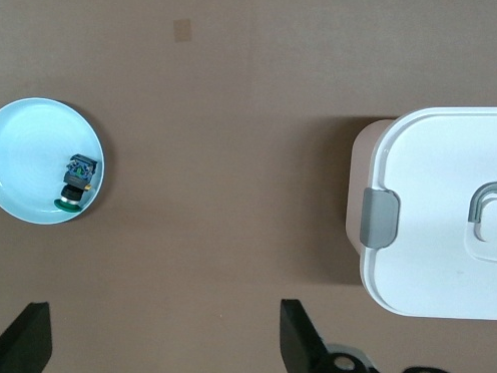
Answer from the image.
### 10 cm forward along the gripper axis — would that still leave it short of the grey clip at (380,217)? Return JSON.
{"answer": true}

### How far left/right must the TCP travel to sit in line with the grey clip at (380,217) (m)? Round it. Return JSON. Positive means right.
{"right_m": 0.21}

